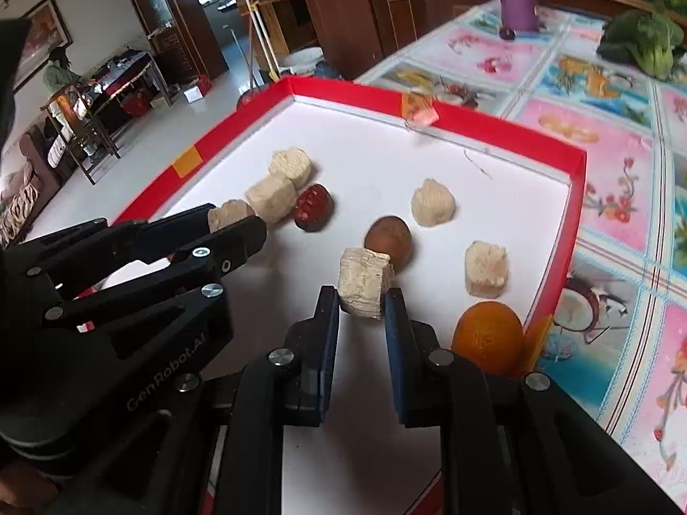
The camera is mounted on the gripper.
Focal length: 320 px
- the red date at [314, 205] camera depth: 17.5 centimeters
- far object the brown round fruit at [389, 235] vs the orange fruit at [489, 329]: the brown round fruit
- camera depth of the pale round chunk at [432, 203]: 16.5 centimeters
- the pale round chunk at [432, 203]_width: 2.4 centimeters
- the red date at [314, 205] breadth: 2.1 centimeters
